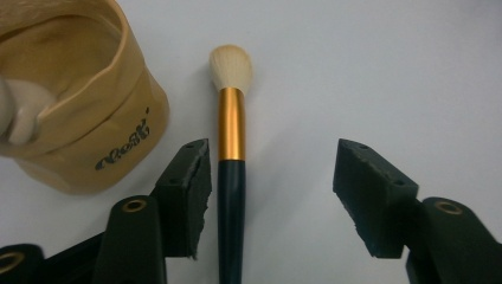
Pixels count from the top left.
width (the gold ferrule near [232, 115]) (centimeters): 1.6
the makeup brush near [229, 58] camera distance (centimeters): 17.3
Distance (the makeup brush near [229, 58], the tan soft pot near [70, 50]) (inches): 3.6
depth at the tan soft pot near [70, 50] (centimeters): 14.3
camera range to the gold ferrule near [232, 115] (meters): 0.162
